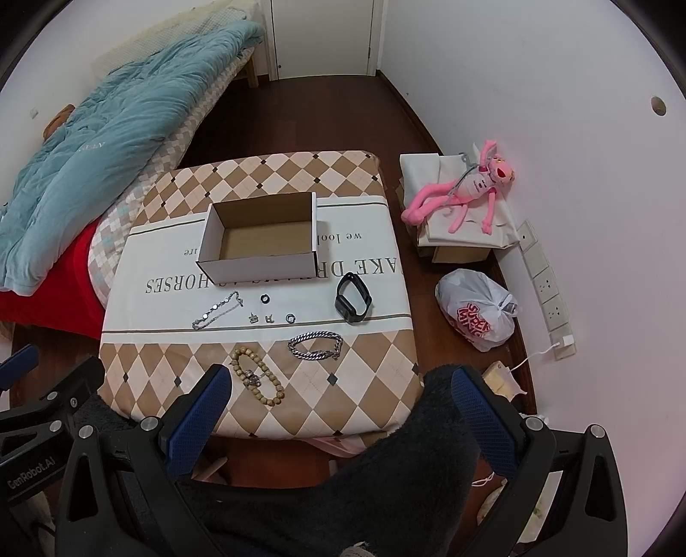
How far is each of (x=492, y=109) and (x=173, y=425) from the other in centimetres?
110.1

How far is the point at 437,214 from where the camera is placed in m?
0.799

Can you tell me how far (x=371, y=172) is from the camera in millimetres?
527

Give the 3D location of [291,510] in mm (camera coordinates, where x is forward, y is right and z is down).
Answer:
(250, -63, 281)

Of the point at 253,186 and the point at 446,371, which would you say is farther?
the point at 253,186

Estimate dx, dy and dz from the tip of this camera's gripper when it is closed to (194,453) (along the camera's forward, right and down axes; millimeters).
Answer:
(-62, -51, 19)

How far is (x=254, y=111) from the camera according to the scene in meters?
1.439

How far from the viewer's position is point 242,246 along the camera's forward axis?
0.435 m

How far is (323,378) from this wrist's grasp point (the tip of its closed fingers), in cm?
23.8

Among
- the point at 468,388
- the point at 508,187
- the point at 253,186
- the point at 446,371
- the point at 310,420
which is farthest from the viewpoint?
the point at 508,187

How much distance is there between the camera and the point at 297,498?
0.281 metres

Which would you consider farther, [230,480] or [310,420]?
[230,480]

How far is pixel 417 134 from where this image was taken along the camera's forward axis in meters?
1.350

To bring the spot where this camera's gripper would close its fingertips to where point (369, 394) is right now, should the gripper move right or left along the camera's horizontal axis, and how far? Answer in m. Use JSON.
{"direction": "right", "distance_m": 0.038}

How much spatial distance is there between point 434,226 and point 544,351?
53.7 cm

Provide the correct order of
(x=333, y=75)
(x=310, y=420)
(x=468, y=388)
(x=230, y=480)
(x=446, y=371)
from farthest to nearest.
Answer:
(x=333, y=75), (x=230, y=480), (x=446, y=371), (x=310, y=420), (x=468, y=388)

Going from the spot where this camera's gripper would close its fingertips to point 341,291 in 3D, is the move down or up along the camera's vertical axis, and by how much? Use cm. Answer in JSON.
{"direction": "up", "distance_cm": 3.7}

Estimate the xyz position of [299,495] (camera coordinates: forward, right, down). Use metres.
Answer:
(0.290, -0.059, 0.288)

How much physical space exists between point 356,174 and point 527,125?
599 mm

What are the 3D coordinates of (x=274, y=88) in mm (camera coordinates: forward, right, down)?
(1627, -543, -1652)

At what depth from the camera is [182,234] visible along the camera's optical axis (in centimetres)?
44.9

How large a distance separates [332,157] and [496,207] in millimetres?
593

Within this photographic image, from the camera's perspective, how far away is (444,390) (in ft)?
1.105

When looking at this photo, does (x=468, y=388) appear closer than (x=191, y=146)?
Yes

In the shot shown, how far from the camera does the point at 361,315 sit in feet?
1.284

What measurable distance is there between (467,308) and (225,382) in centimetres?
74.2

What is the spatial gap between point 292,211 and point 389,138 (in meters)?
1.196
